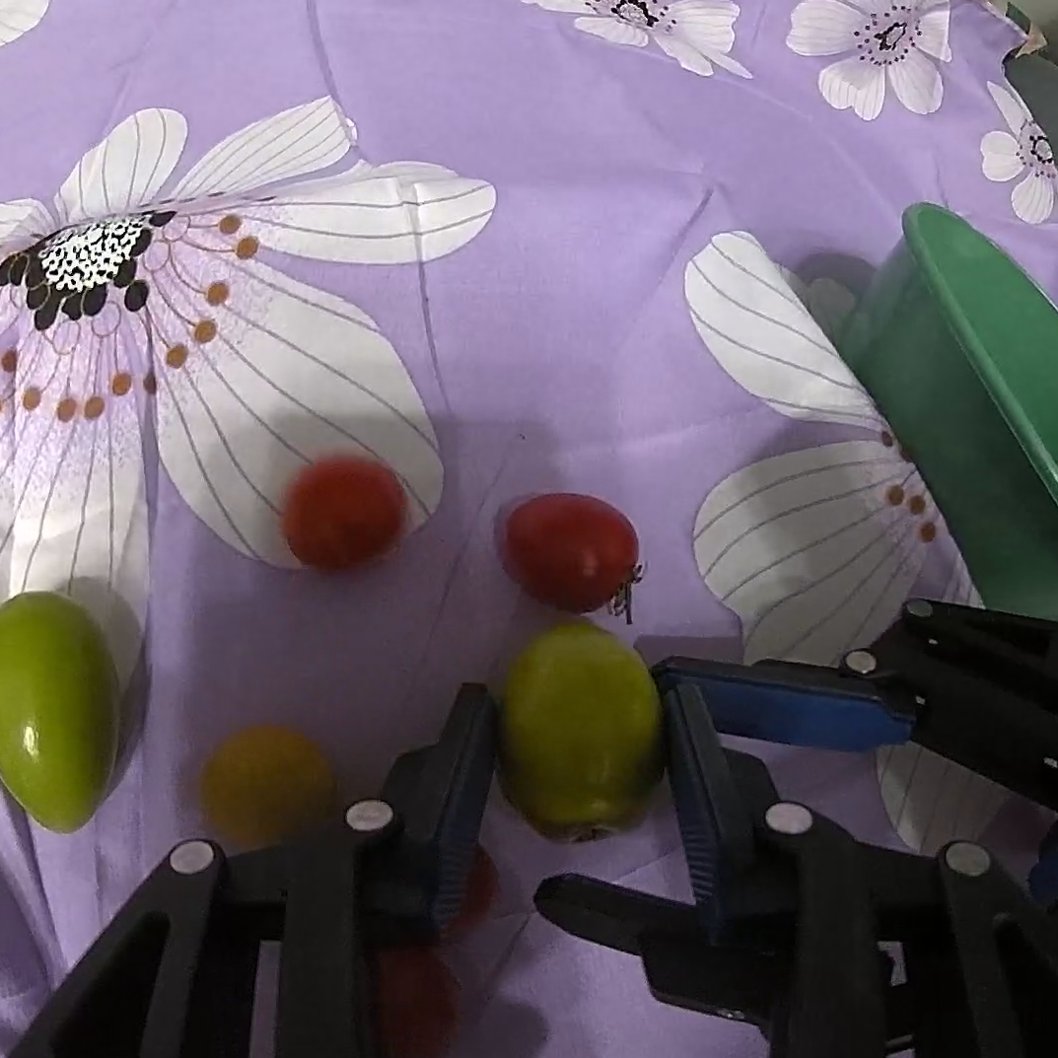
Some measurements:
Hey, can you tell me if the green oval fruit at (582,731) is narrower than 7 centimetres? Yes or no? Yes.
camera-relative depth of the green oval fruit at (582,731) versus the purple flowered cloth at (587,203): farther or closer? Closer.
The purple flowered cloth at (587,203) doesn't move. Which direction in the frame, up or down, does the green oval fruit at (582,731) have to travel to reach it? Up.
